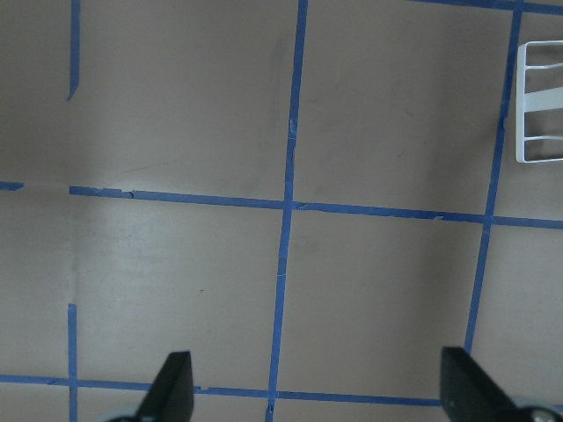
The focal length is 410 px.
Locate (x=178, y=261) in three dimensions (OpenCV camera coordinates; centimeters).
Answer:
(-12.4, 6.0, 48.3)

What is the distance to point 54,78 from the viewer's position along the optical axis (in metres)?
0.448

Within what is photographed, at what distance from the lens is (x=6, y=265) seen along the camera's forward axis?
47.8 cm

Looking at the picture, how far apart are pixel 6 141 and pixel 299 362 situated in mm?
428

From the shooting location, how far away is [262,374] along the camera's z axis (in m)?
0.509

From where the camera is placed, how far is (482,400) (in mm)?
113

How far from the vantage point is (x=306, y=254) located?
48.6cm

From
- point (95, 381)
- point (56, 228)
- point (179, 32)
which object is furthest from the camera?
point (95, 381)

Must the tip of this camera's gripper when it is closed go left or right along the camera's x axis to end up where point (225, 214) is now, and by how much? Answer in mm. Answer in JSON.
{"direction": "left", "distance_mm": 79}

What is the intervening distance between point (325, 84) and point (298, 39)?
57mm

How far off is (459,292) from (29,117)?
53.9 cm

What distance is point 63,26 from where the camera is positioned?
440mm

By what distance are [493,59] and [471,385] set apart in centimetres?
44.1

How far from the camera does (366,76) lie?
0.456 meters

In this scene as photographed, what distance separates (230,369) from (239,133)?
0.946 feet

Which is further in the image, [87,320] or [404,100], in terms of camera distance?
[87,320]

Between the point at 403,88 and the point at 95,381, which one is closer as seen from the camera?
the point at 403,88

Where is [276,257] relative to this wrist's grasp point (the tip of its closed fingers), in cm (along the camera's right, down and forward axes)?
(-2.0, -0.3, 32.6)

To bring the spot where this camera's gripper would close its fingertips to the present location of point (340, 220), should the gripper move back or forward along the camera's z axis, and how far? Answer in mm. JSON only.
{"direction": "forward", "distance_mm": 321}

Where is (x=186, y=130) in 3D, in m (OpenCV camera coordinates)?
(-0.109, -0.091, 0.461)

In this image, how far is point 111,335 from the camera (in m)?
0.495

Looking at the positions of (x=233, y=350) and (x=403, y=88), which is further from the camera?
(x=233, y=350)

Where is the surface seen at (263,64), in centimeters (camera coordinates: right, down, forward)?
(-2.2, -16.2, 45.2)

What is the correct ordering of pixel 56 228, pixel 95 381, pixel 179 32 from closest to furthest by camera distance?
pixel 179 32, pixel 56 228, pixel 95 381

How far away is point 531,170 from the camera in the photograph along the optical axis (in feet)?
1.565

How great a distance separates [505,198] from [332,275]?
8.76 inches

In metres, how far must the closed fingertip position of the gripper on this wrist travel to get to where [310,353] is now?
0.366
